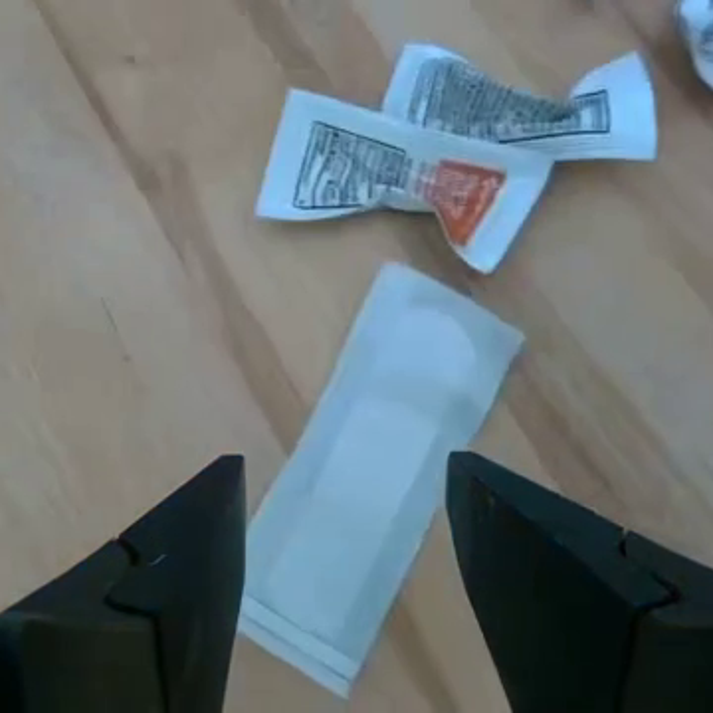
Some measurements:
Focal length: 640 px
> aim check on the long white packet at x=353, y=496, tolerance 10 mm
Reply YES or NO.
NO.
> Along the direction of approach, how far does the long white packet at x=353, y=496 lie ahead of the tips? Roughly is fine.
Something like 3 cm.
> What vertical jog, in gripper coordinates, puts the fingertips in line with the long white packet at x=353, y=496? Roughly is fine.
Move the gripper 2 cm down.
